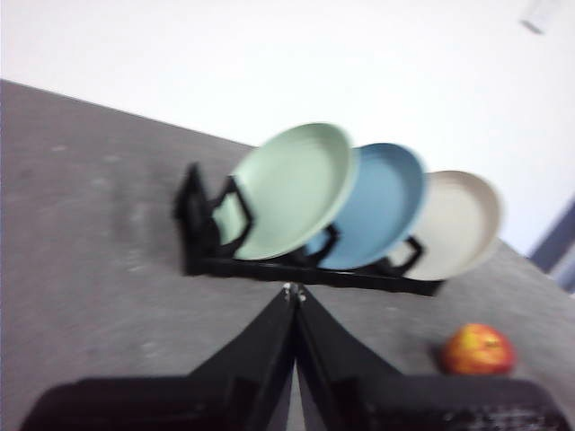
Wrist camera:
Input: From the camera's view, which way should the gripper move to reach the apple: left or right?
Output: Right.
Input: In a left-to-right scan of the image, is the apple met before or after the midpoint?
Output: After.
